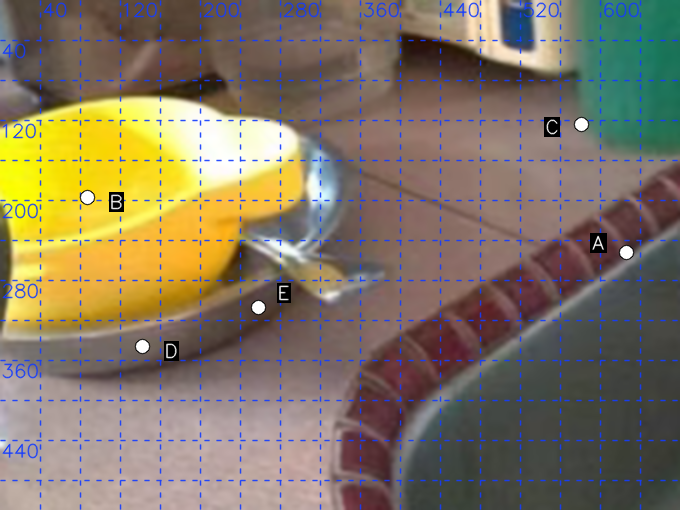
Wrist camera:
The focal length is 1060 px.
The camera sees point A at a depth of 0.387m.
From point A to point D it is 0.178m.
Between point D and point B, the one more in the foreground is point D.
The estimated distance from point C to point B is 0.211m.
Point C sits 0.451m from the camera.
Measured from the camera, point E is 0.338m away.
